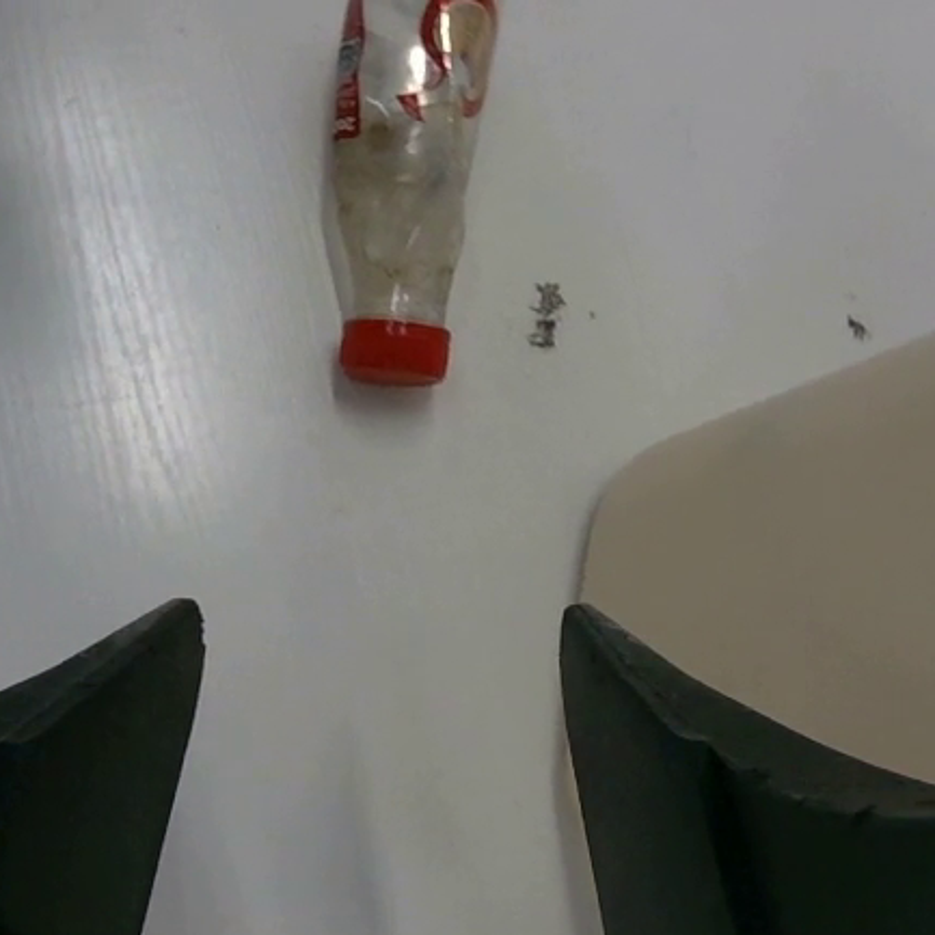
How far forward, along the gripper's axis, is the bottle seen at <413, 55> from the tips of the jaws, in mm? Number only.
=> 224
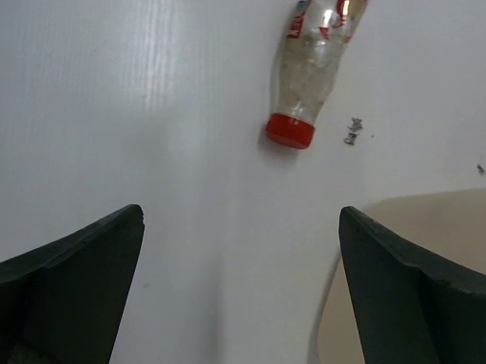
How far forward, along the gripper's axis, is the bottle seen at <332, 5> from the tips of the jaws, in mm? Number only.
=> 212
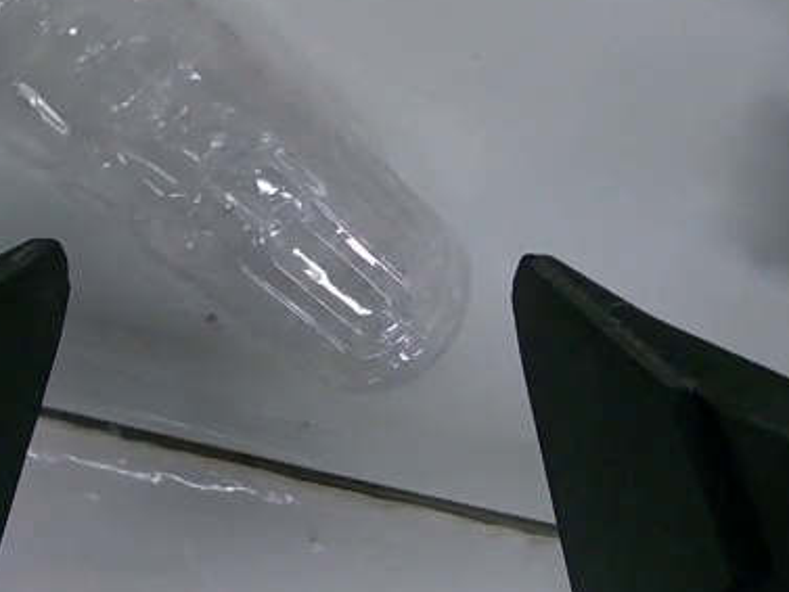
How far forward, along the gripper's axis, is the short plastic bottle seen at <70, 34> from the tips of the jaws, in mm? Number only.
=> 94
